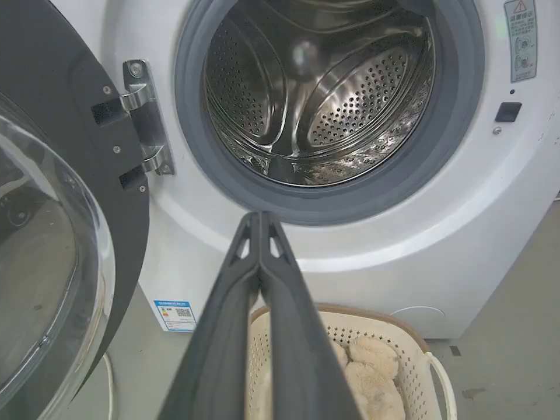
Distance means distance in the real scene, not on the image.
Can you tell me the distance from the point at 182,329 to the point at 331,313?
0.31 meters

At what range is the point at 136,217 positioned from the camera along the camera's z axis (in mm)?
328

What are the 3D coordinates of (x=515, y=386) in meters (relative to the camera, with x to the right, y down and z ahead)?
(0.444, 0.333, 0.534)

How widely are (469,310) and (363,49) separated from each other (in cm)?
55.5

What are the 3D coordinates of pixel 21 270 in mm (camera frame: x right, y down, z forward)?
(-241, 57, 249)

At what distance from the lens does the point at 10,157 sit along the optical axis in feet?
0.60

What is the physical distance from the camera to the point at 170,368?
1.876 ft

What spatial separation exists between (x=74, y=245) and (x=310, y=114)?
563 mm

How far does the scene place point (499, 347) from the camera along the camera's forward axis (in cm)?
59.3

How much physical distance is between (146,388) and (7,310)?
389 millimetres

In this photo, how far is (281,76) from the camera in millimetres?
636

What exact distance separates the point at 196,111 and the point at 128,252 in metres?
0.18

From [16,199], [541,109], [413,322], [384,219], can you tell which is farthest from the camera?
[413,322]

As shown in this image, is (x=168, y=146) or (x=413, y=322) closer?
(x=168, y=146)

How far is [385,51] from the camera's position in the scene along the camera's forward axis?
1.978 ft

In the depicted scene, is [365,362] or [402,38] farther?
[402,38]

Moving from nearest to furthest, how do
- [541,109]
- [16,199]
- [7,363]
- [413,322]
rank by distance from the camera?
[16,199] < [7,363] < [541,109] < [413,322]

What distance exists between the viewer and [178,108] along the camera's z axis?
327mm

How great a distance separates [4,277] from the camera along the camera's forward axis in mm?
240

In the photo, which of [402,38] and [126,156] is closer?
[126,156]

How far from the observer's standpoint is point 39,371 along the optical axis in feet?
0.81

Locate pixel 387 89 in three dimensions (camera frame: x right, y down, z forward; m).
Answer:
(0.240, -0.271, 0.637)

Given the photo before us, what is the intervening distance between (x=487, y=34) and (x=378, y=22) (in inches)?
14.49
